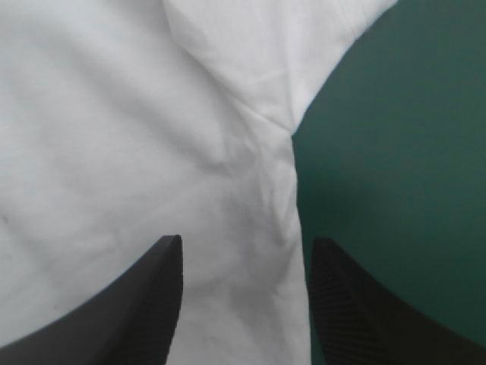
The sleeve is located 7.7 cm from the end effector's fingertips.
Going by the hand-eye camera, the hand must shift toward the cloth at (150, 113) up.
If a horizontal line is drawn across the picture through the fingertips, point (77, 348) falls below it.
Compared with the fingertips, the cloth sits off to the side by 3.6 cm to the left.
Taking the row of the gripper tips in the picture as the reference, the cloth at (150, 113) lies above it.
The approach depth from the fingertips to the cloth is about 3.8 cm.
